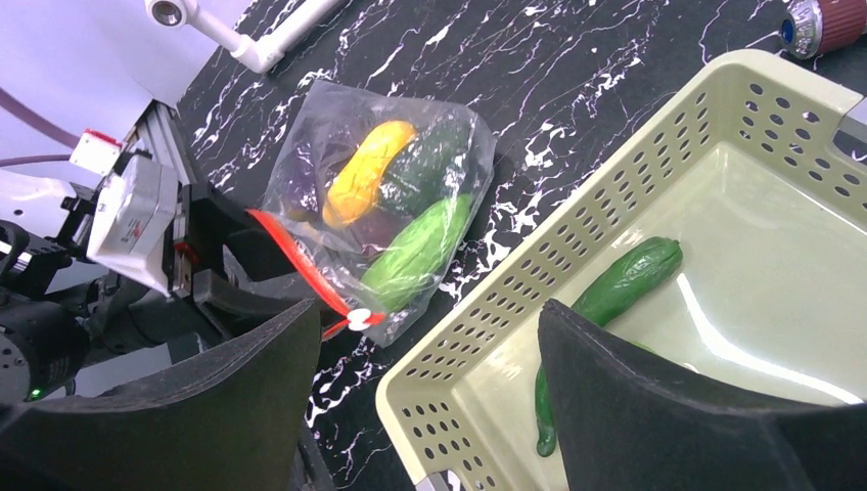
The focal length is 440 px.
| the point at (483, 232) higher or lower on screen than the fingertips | Higher |
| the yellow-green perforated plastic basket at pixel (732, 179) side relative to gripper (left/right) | Right |
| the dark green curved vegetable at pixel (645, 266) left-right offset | Right 13 cm |
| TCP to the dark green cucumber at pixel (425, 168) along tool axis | 21 cm |
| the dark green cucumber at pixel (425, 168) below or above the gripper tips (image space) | Above |
